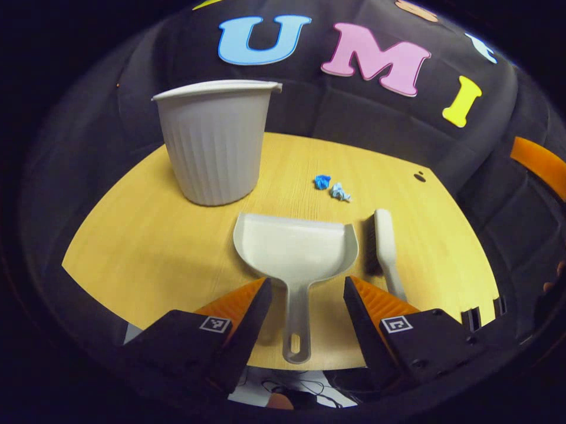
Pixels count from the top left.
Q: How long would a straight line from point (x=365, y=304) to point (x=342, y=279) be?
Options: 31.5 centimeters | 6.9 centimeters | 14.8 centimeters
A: 14.8 centimeters
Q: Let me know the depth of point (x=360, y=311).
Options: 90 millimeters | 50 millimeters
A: 90 millimeters
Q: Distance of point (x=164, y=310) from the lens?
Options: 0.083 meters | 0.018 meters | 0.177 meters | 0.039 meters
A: 0.177 meters
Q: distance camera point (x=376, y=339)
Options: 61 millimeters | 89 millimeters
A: 61 millimeters
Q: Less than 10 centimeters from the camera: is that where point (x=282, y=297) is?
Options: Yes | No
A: No
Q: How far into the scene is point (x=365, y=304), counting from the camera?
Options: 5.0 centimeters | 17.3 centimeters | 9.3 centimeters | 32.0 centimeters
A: 9.3 centimeters
